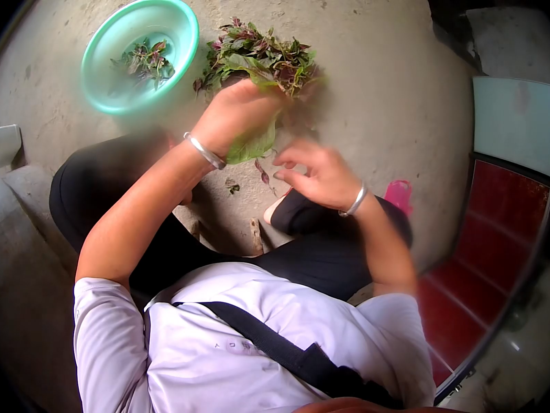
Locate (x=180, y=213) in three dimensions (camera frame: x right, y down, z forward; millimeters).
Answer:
(-307, 22, 636)

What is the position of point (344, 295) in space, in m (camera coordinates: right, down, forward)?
(0.155, 0.200, 0.428)

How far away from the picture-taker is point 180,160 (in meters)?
0.188

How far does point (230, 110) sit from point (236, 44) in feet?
1.203

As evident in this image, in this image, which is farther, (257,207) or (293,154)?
(257,207)

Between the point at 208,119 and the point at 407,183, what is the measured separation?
97.5 centimetres

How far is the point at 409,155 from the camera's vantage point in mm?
830

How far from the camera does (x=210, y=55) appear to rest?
477 millimetres

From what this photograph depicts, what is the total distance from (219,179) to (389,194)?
68.6 centimetres

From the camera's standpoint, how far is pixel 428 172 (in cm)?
90.1

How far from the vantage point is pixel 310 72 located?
519 millimetres

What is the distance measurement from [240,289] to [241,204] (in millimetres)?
458

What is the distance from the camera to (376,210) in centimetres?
25.7

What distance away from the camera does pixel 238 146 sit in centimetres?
20.6

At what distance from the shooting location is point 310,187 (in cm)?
25.6

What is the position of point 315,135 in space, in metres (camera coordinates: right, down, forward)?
(0.132, -0.232, 0.658)

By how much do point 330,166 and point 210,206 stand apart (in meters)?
0.502

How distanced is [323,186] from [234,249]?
55.3 cm

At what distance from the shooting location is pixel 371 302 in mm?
287
